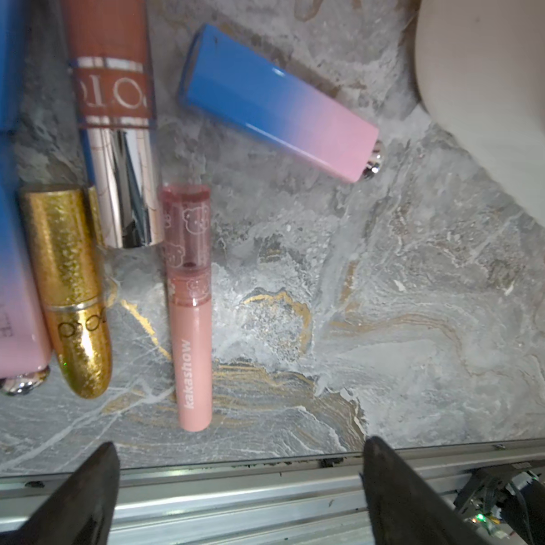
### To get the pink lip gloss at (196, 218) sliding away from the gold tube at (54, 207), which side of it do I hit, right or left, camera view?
left

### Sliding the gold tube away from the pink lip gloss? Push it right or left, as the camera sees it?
left

